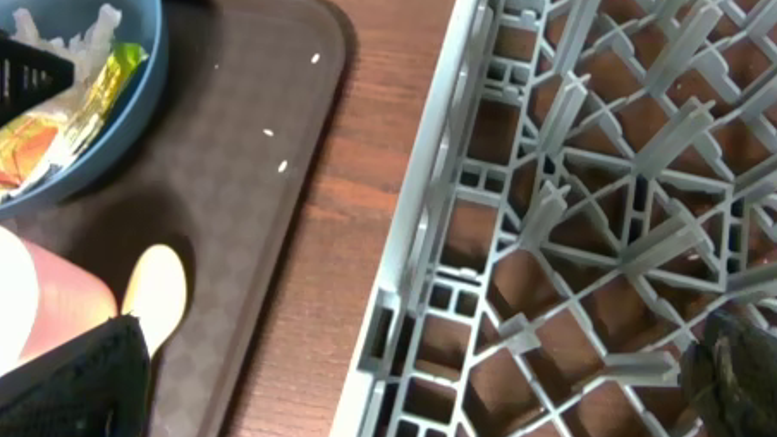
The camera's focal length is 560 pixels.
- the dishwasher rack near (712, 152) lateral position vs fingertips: Right 162 millimeters.
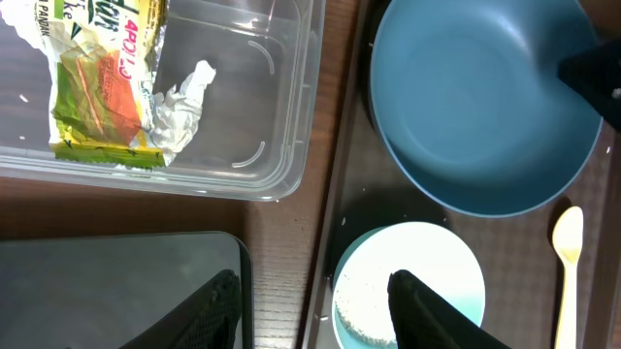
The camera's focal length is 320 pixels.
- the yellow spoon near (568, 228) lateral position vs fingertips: Right 244 millimeters.
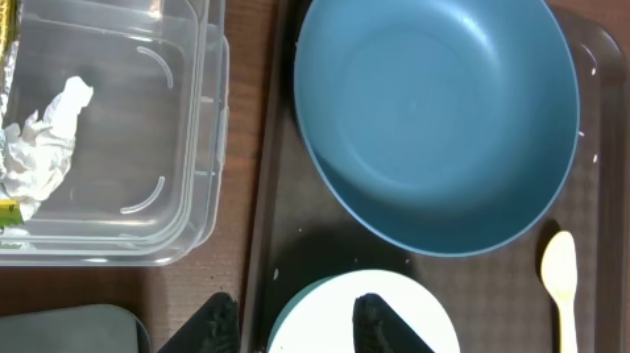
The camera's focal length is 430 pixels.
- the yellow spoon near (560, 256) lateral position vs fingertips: Right 206 millimeters.
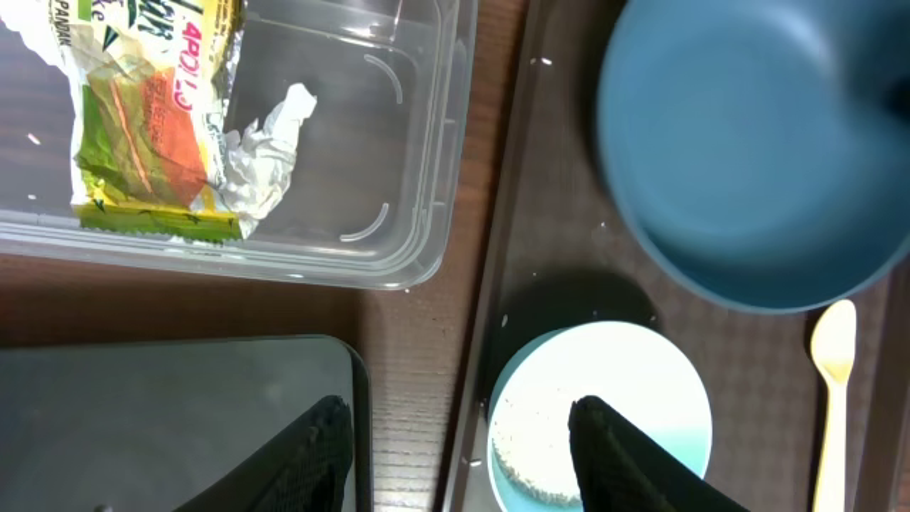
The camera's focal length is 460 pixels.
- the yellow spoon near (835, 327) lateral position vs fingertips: Right 246 millimeters.
